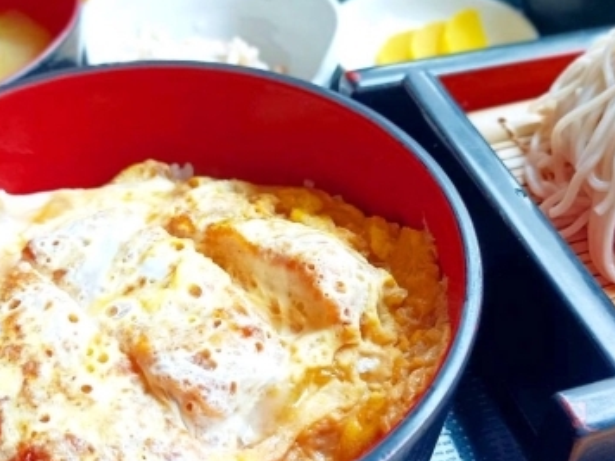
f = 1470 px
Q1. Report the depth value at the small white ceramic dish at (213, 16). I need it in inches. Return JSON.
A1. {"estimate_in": 22.8}

